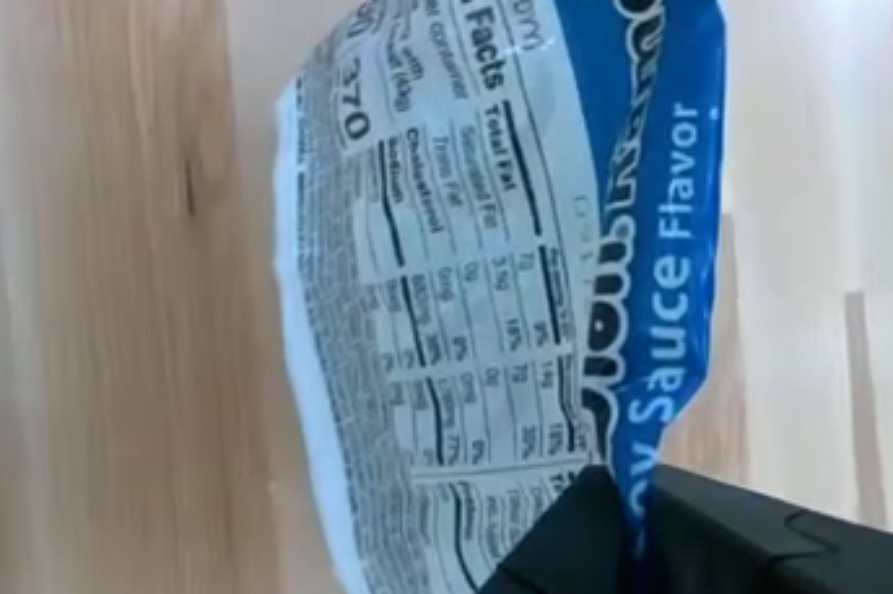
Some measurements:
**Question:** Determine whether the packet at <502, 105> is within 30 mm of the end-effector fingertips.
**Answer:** No.

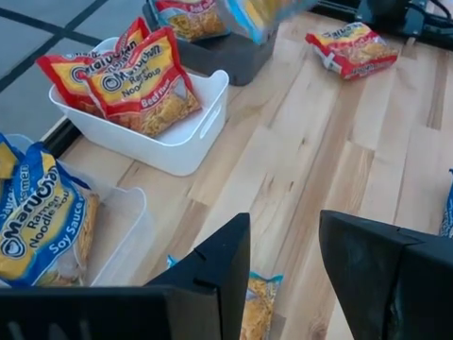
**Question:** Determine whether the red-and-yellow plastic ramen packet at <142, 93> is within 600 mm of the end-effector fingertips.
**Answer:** Yes.

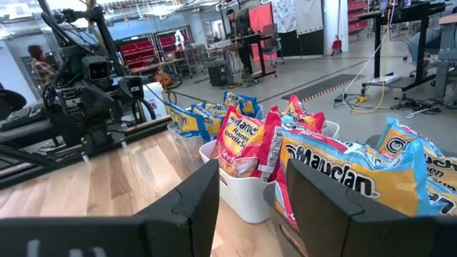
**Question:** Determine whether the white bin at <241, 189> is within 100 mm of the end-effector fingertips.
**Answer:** No.

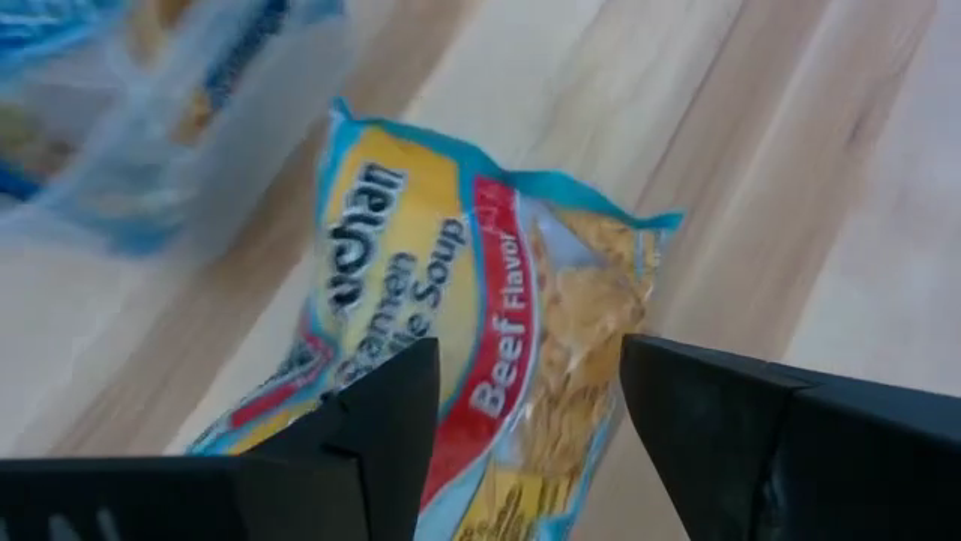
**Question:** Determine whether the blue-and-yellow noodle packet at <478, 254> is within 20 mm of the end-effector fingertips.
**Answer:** No.

